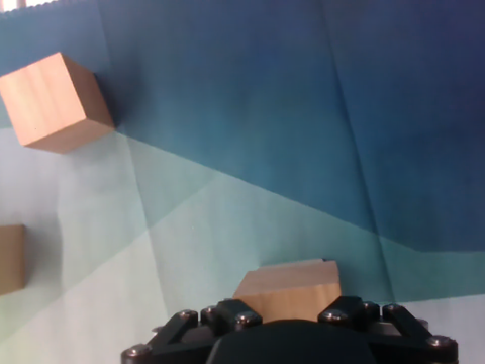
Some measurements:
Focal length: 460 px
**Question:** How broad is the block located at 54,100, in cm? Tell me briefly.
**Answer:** The real-world width of the block located at 54,100 is close to 7.9 cm.

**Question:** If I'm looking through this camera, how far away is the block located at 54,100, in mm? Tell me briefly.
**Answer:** Measured from the camera, the block located at 54,100 is 373 mm away.

